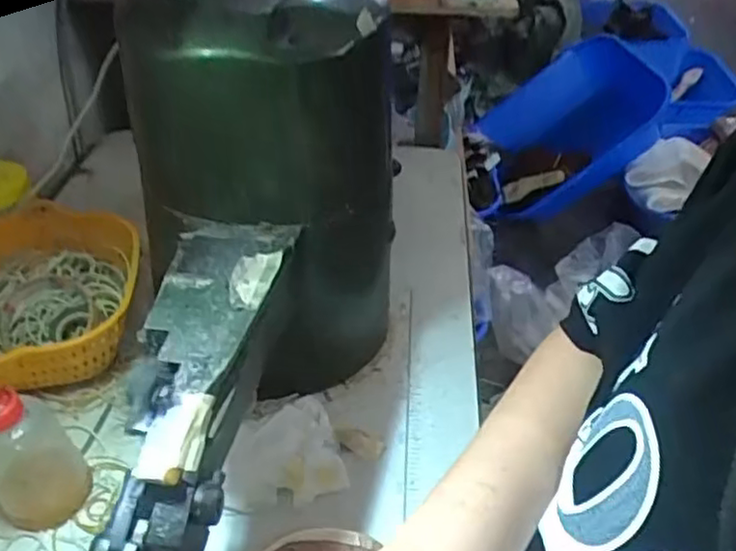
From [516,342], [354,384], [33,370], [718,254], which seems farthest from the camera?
[516,342]

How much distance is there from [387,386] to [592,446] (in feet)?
1.242

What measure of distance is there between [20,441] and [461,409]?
1.190 feet

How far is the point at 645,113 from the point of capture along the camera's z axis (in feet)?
6.693

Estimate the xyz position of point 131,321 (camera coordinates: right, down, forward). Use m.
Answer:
(-0.223, 0.043, 0.623)

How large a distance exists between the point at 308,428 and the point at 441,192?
1.451ft

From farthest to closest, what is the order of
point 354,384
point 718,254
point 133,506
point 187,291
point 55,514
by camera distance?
point 354,384
point 55,514
point 187,291
point 133,506
point 718,254

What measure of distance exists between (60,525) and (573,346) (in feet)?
1.304

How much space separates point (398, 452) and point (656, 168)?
1429mm

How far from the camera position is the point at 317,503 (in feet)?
1.711

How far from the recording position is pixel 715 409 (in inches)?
8.40

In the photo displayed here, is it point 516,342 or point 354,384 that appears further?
point 516,342

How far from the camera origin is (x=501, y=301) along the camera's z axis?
161.0cm

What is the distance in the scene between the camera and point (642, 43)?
6.743 feet

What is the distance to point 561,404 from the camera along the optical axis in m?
0.372

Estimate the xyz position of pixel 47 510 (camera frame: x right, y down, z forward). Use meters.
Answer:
(-0.236, 0.173, 0.485)

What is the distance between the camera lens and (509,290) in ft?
5.282

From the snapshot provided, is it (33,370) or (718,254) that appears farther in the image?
(33,370)

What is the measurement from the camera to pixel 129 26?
437mm

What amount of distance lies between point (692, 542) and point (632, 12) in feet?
7.297

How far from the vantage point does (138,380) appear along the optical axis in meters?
0.356

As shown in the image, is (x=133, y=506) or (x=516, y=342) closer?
(x=133, y=506)

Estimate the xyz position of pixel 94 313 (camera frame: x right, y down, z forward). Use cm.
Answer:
(-24.4, 3.4, 58.9)
